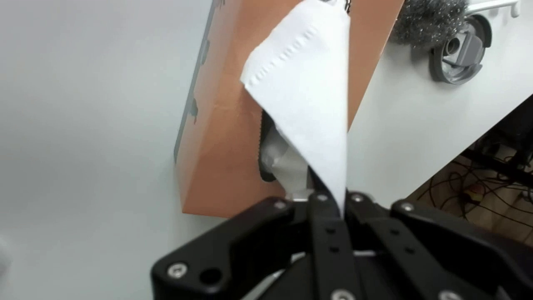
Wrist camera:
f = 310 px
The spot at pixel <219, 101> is 12.2cm above the table.
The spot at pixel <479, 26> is 1.7cm above the table.
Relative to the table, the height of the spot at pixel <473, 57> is 1.8cm.
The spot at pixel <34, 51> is 0.0cm above the table.
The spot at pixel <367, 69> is 12.3cm above the table.
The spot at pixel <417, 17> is 5.3cm above the table.
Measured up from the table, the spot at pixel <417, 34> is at 5.2cm.
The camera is 32.6cm above the table.
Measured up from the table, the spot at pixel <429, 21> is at 5.5cm.
